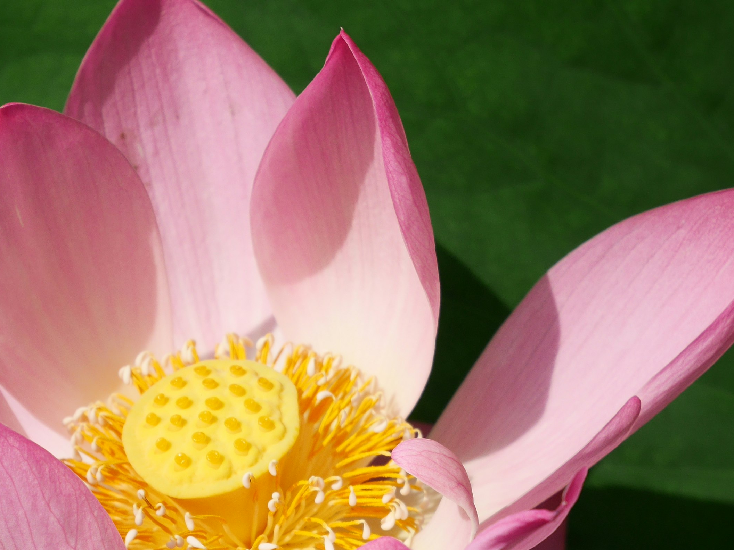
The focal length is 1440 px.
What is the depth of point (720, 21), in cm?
28.1
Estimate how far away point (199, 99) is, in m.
0.276
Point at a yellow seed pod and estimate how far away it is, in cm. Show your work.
Pixel: (213, 429)
Endpoints: (129, 460), (298, 396)
Size in the image = √((298 − 129)² + (460 − 396)²) = 181 px
Real size ≈ 3.3 cm
Distance from the camera = focal length × real size ÷ size in the image = 1440 × 3.3 ÷ 181 = 26.3 cm
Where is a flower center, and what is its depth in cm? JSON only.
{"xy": [244, 488], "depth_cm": 25.8}
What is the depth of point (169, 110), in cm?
27.7
